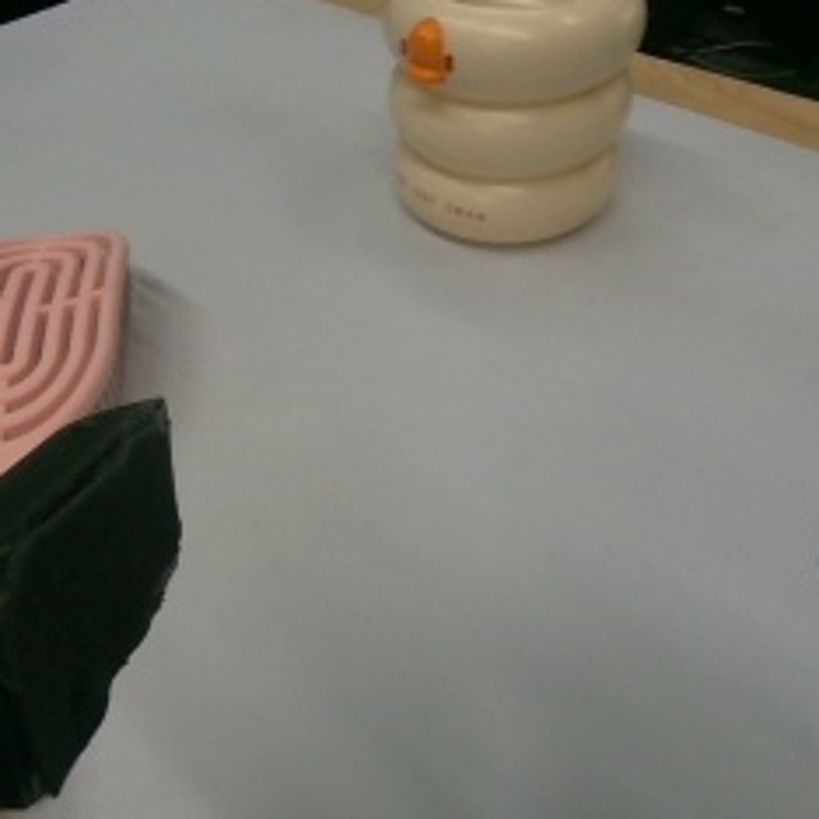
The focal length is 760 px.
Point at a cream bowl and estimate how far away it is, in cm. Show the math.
Pixel: (509, 40)
Edges: (390, 42), (635, 42)
Apparent size = 635 - 390 = 245 px
Physical size ≈ 9.2 cm
Depth = focal length * physical size / apparent size = 760 * 9.2 / 245 = 28.5 cm
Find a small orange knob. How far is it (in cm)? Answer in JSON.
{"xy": [425, 54], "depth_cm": 27.7}
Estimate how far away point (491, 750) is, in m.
0.190
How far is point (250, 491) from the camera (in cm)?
24.9
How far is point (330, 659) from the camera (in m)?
0.208
